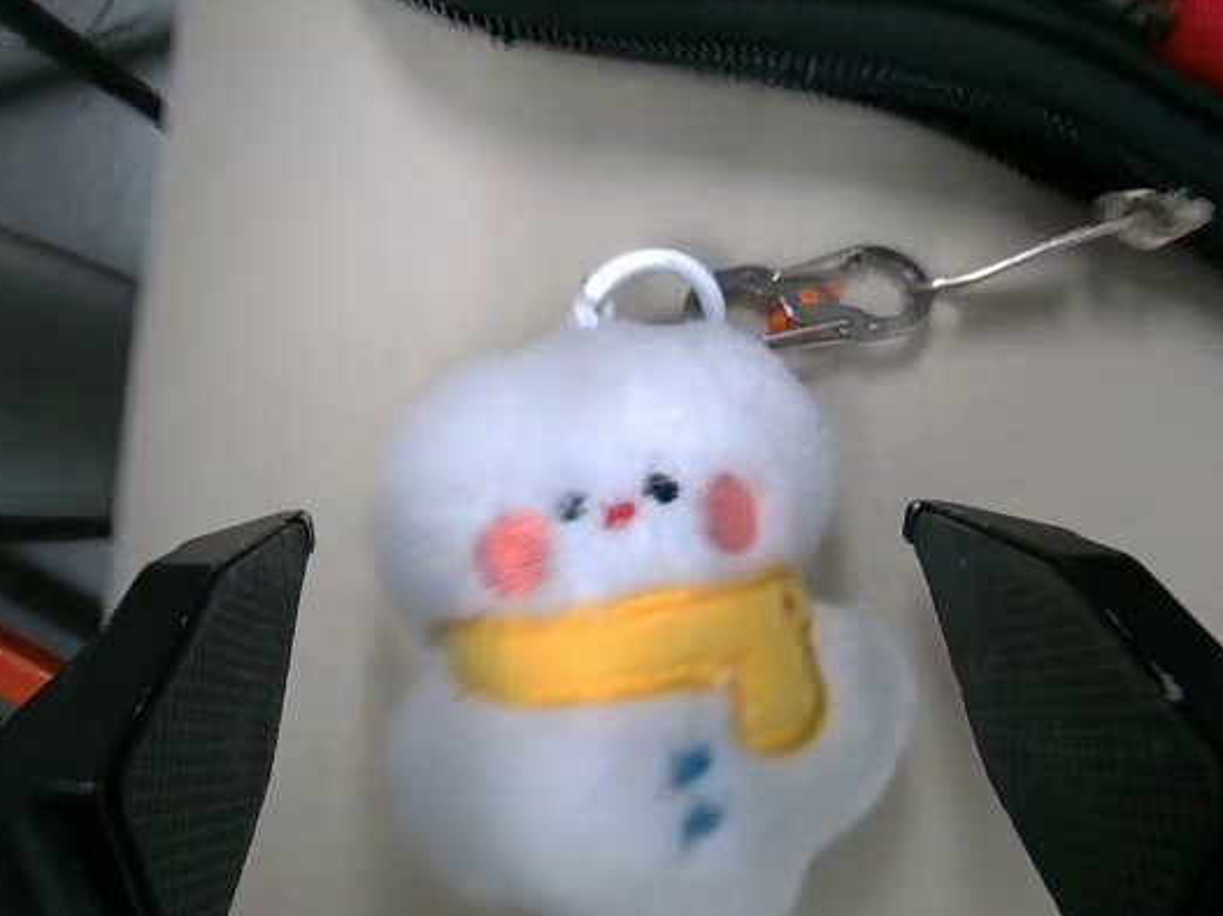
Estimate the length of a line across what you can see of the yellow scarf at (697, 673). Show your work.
True size ≈ 3.7 cm
Edge pixels: (502, 706), (812, 654)
Apparent size = sqrt((812 - 502)^2 + (706 - 654)^2) = 314 px
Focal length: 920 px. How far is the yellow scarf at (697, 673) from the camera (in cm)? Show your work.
Depth = focal length * true size / apparent size = 920 * 3.7 / 314 = 10.8 cm
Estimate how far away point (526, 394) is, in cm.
11.2
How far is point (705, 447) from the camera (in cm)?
10.5
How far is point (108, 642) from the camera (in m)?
0.07
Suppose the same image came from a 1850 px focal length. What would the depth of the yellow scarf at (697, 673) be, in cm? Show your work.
Depth = focal length * true size / apparent size = 1850 * 3.7 / 314 = 21.8 cm
